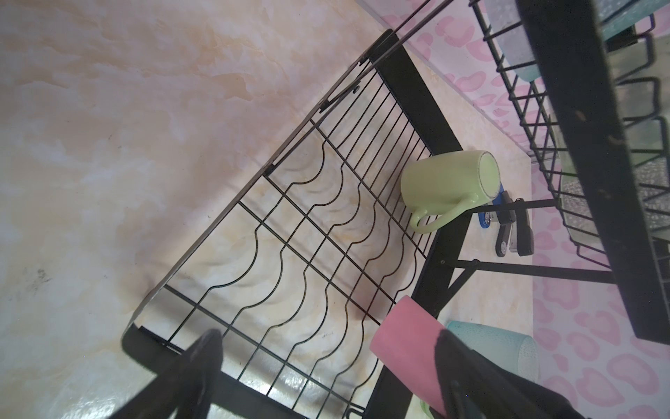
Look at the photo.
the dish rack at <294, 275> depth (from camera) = 10.8 inches
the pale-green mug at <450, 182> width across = 3.2 inches
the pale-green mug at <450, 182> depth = 11.8 inches
